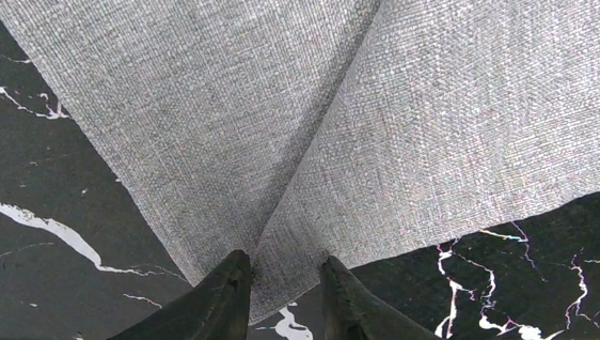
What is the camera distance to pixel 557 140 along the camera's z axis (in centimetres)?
13.7

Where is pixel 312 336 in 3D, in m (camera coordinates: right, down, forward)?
(0.005, 0.070, 0.191)

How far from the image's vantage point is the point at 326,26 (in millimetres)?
122

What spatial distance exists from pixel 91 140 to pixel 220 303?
0.06 meters

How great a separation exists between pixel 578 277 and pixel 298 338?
0.398 ft

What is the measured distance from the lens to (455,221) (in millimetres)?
146

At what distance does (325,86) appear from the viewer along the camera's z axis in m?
0.13

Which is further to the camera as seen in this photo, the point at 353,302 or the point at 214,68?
the point at 214,68

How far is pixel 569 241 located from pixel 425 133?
0.10 meters

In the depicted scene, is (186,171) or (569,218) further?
(569,218)

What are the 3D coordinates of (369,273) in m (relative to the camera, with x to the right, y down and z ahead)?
(0.027, 0.040, 0.175)

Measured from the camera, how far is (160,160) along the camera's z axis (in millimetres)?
133

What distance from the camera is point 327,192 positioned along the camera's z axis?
13.9cm

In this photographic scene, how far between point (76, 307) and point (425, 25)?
0.494 ft

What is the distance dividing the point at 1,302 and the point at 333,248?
0.395 feet

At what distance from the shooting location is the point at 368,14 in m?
0.12

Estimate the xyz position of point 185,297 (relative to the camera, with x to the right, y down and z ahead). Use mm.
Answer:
(-25, 28, 100)

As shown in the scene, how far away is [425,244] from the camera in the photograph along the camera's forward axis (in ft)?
0.49

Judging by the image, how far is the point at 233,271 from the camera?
0.12 meters

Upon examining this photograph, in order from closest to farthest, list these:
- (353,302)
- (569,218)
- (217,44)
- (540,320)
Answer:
(353,302) → (217,44) → (569,218) → (540,320)

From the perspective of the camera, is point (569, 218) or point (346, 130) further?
point (569, 218)

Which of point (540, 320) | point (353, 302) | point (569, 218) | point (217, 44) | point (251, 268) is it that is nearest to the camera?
point (353, 302)

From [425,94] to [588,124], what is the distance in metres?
0.05
